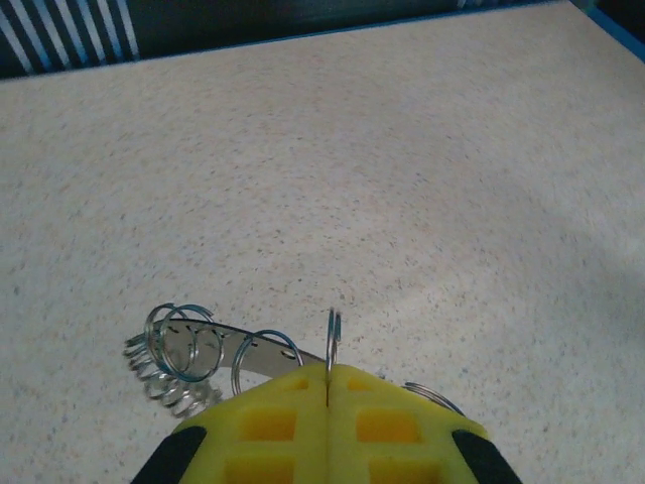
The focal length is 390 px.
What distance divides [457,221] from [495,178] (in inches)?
3.34

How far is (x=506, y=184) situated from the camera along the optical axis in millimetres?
439

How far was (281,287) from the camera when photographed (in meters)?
0.336

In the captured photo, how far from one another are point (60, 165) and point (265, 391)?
383 mm

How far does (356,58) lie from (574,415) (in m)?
0.458

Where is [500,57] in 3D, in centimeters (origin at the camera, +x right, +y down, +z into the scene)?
(26.0, -26.7, 56.7)

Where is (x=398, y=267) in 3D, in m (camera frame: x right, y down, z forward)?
(0.070, 0.024, 0.363)

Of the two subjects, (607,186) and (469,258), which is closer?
(469,258)

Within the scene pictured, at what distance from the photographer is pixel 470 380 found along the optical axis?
31.9 cm

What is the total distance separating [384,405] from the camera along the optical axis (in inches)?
2.79

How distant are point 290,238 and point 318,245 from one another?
27mm

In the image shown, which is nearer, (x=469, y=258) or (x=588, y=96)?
(x=469, y=258)

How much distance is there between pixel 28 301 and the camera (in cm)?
29.8

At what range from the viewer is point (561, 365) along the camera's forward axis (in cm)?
33.8

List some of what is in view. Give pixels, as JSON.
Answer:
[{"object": "keyring", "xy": [181, 348]}]

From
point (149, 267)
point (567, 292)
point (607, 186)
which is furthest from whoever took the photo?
point (607, 186)

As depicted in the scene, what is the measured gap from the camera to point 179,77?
446 mm

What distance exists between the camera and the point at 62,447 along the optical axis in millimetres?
256
